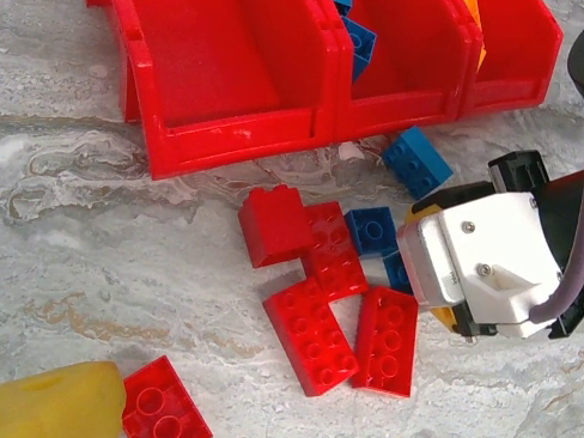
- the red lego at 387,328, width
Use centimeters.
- Roughly 3.7 centimeters.
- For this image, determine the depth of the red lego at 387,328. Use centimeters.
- It's 29.7 centimeters away.
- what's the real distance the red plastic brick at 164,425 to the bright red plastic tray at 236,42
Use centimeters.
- About 26.4 centimeters, straight-line.
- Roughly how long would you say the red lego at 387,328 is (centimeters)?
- It's about 6.2 centimeters long.
